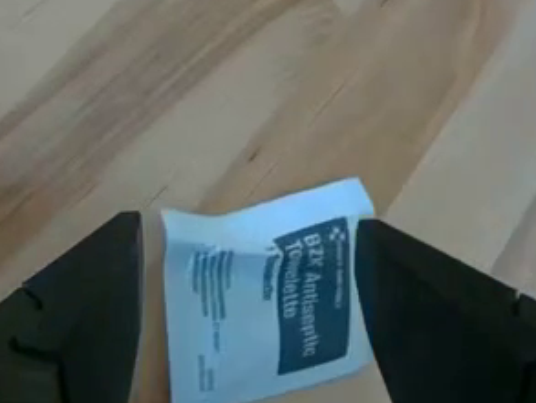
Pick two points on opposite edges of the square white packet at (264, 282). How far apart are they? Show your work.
Physical size ~ 4.6 cm
Edges: (252, 208), (284, 392)
Size in pixels = sqrt((284 - 252)**2 + (392 - 208)**2) = 187 px
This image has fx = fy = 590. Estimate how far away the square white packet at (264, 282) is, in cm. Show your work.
Distance from the camera = focal length * physical size / size in pixels = 590 * 4.6 / 187 = 14.5 cm
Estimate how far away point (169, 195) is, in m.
0.13
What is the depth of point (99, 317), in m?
0.07
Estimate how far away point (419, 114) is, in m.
0.16
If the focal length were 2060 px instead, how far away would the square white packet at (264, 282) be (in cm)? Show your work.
Distance from the camera = focal length * physical size / size in pixels = 2060 * 4.6 / 187 = 50.7 cm
